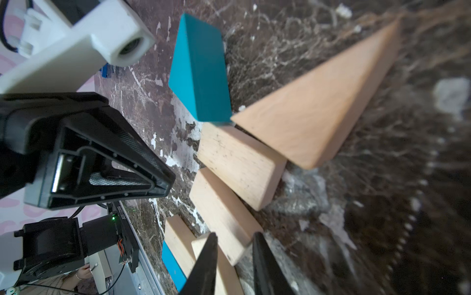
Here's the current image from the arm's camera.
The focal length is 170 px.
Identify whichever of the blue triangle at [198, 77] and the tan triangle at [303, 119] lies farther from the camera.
The blue triangle.
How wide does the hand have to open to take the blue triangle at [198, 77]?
35 millimeters.
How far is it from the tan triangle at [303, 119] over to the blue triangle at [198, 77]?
67 millimeters.
